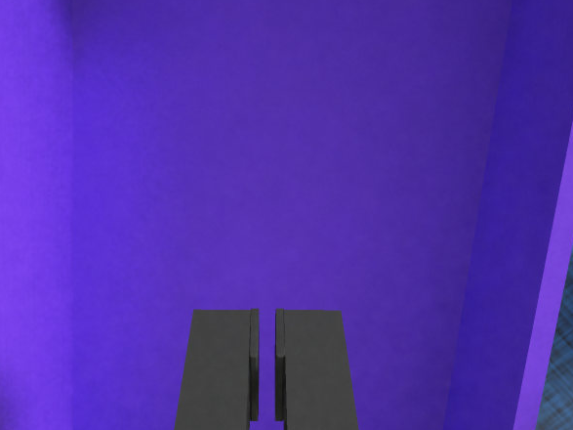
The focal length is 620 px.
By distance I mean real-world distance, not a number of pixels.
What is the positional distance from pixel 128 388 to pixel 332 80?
0.512 ft

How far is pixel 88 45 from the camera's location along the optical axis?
0.24 meters

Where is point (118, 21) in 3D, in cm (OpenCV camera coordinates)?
(-6.3, -7.2, 23.5)

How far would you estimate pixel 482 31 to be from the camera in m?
0.23

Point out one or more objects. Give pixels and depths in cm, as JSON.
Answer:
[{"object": "bin", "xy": [269, 203], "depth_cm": 24.7}]

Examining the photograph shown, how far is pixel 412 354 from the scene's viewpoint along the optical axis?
0.26 metres

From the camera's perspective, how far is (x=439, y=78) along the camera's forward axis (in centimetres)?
23.2

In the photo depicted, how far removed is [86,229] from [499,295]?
16.1 cm

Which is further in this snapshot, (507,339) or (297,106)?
(297,106)

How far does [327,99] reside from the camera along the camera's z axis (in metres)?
0.24

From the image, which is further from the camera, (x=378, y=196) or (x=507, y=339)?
(x=378, y=196)

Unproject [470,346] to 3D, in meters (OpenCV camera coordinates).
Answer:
(0.069, 0.049, 0.235)

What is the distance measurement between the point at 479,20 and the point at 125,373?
0.20 metres

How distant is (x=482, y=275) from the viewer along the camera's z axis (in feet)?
0.74

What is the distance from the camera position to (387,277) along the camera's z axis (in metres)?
0.25

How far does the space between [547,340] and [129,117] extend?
16.7 cm

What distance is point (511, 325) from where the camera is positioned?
190 millimetres
